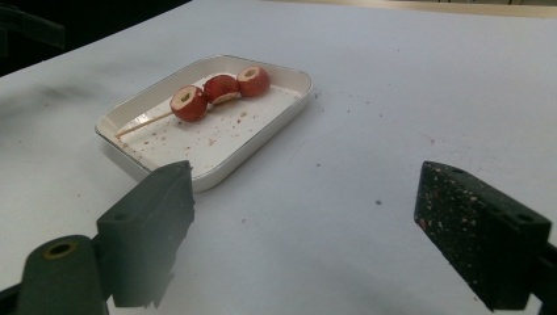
**Question:** I'd like the distance from the camera to the surface at (x=125, y=280). Use centimetres.
**Answer:** 6.4

**Question:** I need the depth offset of the surface at (x=292, y=126) relative to the surface at (x=428, y=253), please. Use centimetres.
**Answer:** 9.1

**Question:** Work out how far the surface at (x=246, y=104) is from the camera's viewpoint. Use centimetres.
**Answer:** 25.3

